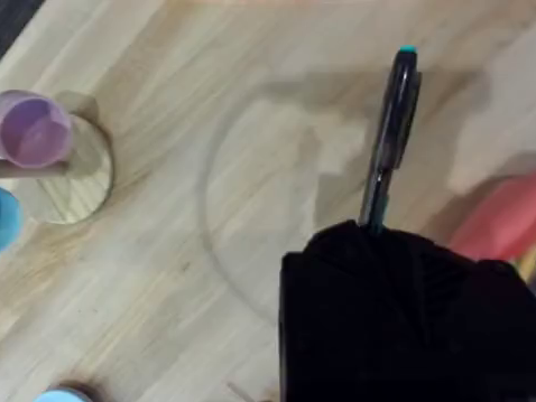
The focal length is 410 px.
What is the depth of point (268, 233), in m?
0.346
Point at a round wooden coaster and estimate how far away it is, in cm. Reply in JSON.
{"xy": [62, 199], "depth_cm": 37.1}
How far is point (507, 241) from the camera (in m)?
0.245
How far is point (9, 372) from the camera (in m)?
0.409
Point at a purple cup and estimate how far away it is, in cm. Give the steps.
Position in the image: (26, 130)
Edge pixels: (3, 157), (40, 96)
Size in the image = sqrt((40 - 3)^2 + (157 - 96)^2) = 71 px
Physical size ≈ 5.2 cm
Distance = focal length * physical size / size in the image = 410 * 5.2 / 71 = 30.0 cm
